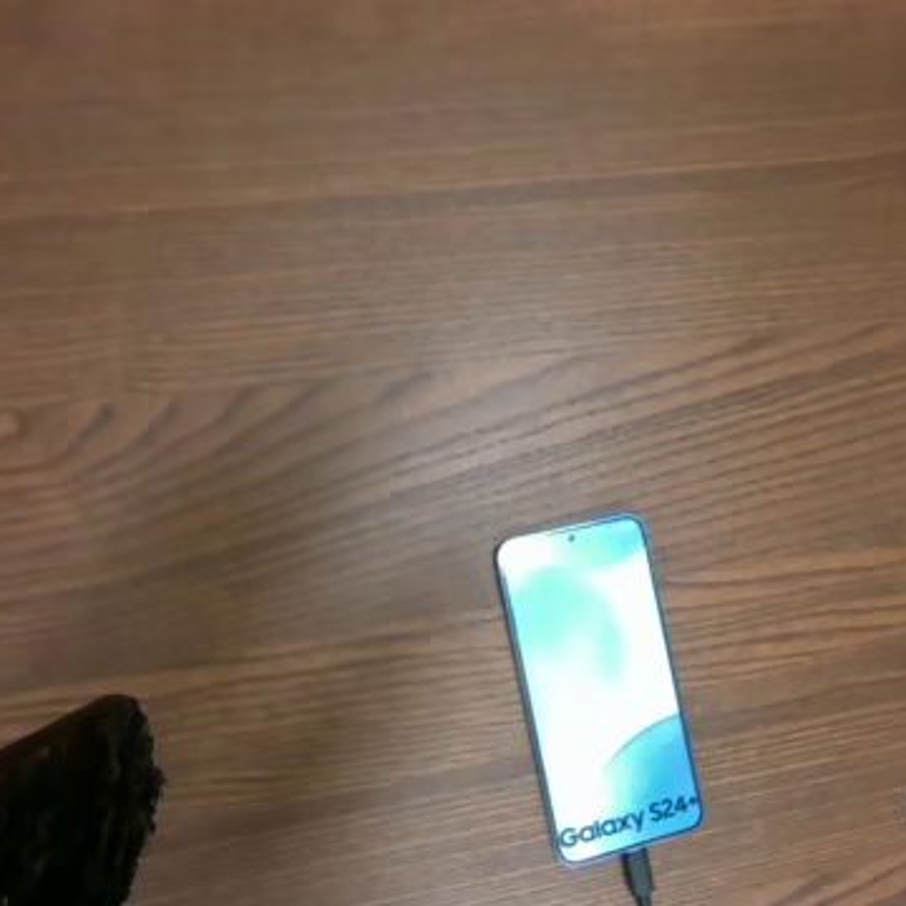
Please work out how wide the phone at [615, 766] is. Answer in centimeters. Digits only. 7.3
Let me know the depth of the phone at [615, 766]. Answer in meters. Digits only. 0.395
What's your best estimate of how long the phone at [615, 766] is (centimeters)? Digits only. 15.9
